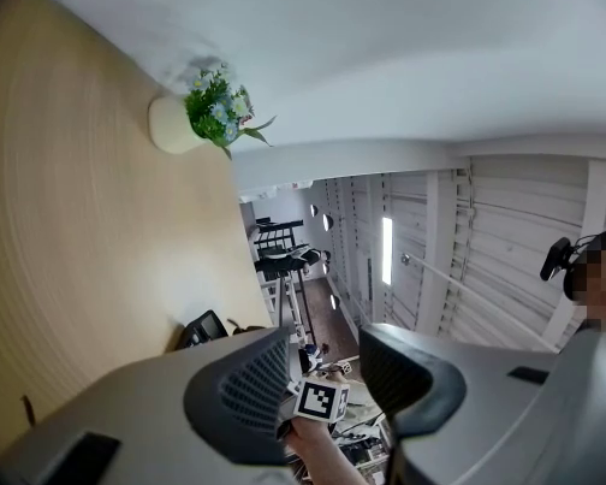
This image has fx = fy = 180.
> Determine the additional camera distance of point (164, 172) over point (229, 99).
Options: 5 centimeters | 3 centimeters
5 centimeters
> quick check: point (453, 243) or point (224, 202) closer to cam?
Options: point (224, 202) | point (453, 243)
point (224, 202)
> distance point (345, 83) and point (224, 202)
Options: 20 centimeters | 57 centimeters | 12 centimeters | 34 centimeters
57 centimeters
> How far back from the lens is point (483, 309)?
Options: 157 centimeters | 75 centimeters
157 centimeters
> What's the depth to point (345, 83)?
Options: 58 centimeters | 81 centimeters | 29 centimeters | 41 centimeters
41 centimeters
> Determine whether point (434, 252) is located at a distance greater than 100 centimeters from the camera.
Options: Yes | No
Yes
